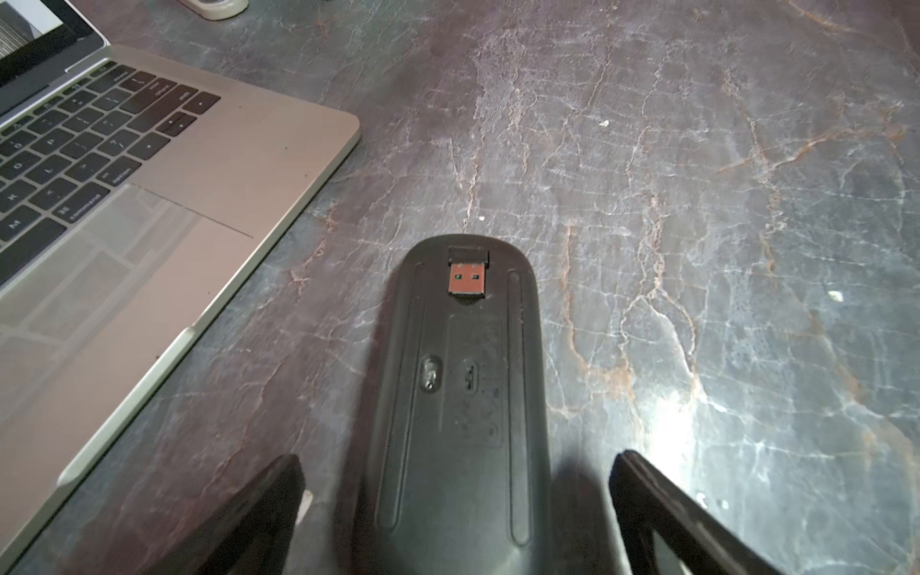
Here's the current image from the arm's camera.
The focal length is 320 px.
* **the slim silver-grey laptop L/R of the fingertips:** left
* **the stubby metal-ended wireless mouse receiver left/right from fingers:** right: 0.004 metres
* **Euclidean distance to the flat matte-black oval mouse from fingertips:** 0.019 metres
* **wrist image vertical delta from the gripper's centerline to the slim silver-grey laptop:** up: 0.039 metres
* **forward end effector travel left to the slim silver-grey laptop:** 0.079 metres
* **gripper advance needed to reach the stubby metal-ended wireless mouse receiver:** 0.038 metres
